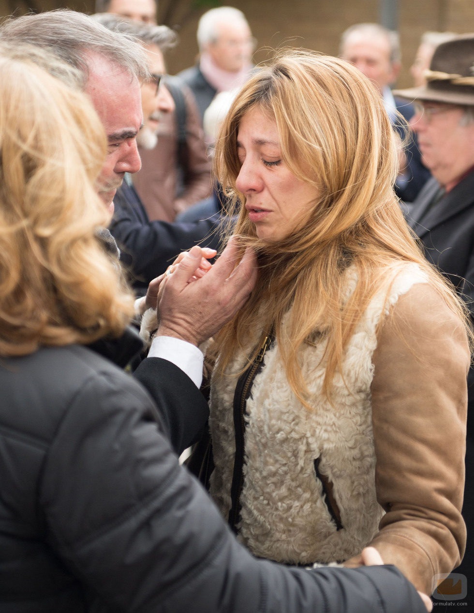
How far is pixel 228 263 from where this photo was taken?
72.2 inches

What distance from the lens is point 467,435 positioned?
246 centimetres

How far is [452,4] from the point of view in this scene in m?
11.6

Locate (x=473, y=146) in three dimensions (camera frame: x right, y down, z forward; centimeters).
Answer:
(111, -75, 294)

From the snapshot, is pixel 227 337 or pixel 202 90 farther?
pixel 202 90

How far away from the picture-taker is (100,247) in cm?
114

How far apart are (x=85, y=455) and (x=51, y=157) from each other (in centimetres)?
46

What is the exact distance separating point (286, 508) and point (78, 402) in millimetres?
909

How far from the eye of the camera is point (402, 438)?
1.47 meters

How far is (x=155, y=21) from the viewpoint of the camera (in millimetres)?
4676

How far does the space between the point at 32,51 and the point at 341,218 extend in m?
0.88

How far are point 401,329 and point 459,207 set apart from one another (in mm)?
1536

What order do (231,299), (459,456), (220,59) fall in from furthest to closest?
(220,59)
(231,299)
(459,456)

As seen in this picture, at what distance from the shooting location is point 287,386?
1638mm

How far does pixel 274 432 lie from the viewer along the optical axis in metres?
1.63

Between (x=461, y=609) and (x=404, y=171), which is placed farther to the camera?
(x=404, y=171)

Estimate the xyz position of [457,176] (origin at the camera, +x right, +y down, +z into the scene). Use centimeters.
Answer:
(105, -62, 299)

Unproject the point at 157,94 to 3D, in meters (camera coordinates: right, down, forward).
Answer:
(-0.40, -1.07, 3.16)

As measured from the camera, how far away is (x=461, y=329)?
5.10 ft

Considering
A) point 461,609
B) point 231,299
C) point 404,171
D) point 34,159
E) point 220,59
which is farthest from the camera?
point 220,59

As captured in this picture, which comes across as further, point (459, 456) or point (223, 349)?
point (223, 349)

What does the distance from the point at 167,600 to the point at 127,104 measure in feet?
4.90

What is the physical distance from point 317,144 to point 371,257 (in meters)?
0.33
